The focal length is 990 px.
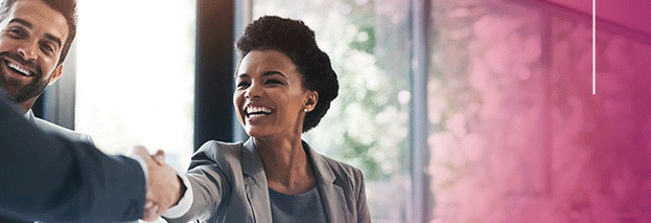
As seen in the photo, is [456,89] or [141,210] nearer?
[141,210]

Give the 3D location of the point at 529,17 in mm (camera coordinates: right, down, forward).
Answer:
(570, -264, 2739)

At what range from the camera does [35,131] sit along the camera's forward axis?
4.43 feet

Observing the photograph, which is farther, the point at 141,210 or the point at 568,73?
the point at 568,73

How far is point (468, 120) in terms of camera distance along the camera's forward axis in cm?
275

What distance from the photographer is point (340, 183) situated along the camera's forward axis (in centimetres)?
266

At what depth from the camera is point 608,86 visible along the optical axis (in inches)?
106

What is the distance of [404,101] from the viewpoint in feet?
9.17

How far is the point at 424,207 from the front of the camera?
9.10 feet

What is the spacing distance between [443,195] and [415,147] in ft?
0.51

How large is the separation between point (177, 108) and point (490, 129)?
3.01ft

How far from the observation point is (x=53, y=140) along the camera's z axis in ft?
4.50

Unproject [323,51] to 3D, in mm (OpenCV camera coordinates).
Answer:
(-5, -166, 2767)

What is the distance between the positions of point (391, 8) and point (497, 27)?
0.32m

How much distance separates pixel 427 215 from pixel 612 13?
2.51 ft

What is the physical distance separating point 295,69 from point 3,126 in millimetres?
1443

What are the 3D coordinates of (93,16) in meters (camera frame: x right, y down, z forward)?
(-0.64, -0.26, 2.83)

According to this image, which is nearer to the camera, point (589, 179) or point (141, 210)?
point (141, 210)

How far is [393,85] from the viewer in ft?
9.20

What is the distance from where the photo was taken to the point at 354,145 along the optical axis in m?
2.77

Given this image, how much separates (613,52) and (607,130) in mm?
216
